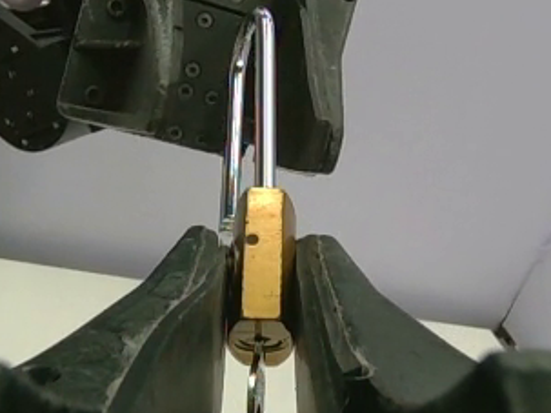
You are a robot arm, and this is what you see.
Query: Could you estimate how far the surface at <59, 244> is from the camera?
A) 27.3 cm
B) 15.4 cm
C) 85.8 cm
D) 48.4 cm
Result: C)
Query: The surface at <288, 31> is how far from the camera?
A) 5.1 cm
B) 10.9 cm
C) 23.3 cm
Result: C)
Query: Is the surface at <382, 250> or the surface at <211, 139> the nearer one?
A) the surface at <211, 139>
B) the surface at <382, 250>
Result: A)
